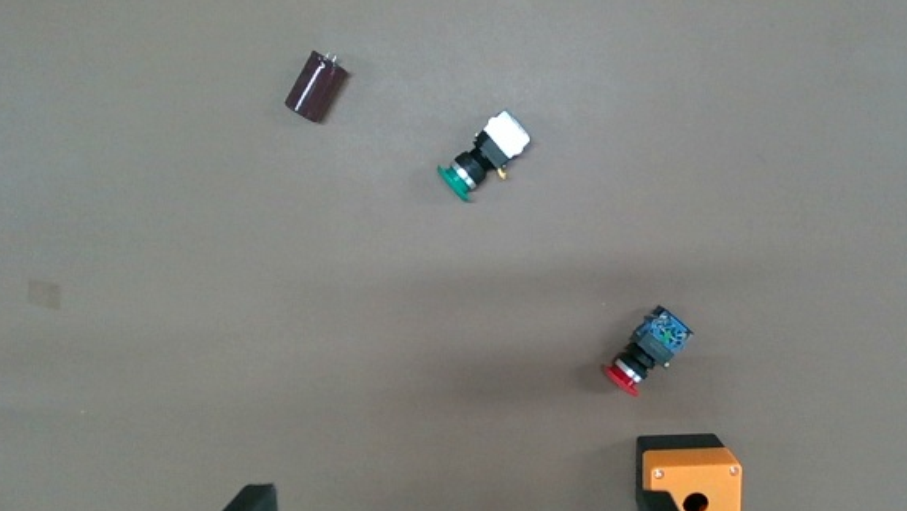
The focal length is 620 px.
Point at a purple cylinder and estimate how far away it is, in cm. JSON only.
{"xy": [321, 78], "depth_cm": 49.9}
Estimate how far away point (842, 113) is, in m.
0.52
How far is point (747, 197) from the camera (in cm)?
53.6
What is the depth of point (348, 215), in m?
0.54
